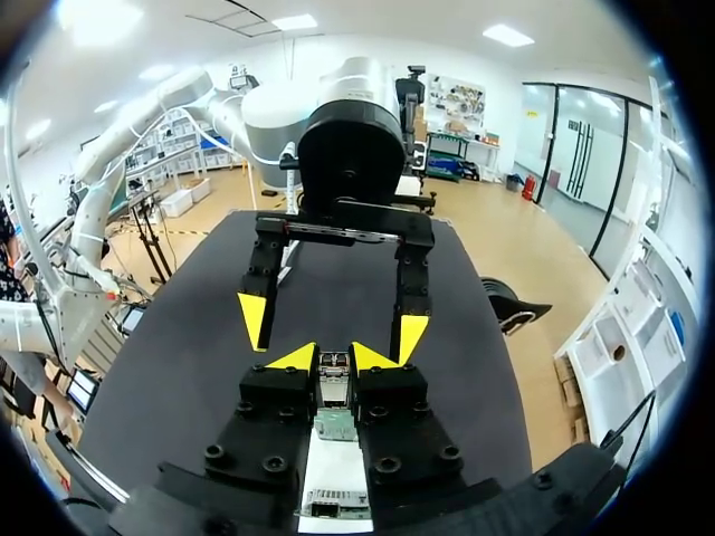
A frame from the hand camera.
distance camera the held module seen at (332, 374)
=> 0.11 metres
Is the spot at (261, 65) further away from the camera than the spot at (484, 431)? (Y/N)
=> Y
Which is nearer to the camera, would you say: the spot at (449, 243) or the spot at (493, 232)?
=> the spot at (449, 243)
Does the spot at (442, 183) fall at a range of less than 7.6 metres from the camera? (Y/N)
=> Y
